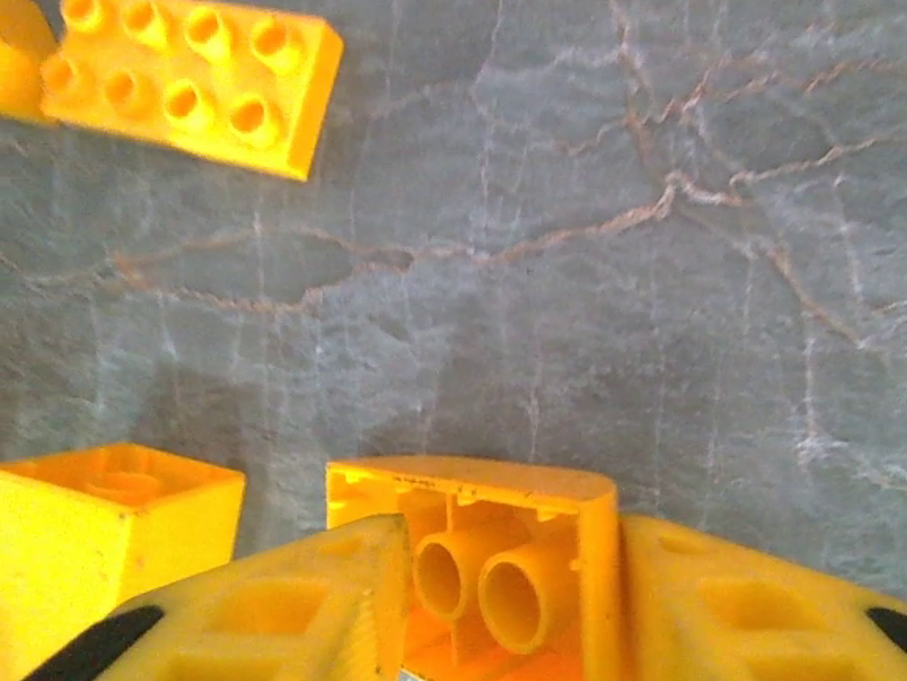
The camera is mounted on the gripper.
Prompt: Which object has less sideways clearance from the picture's left border, the flat eight-stud brick located at (189,74) or the upside-down yellow brick located at (488,546)?
Response: the flat eight-stud brick

Prompt: If I drag the upside-down yellow brick located at (488,546) straight away from the flat eight-stud brick located at (189,74), which way does it move in the image, left or right?
Response: right

Prompt: If the photo is cropped starting at the lower edge, would the flat eight-stud brick located at (189,74) be removed before the plain brick located at (110,546)?
Response: no

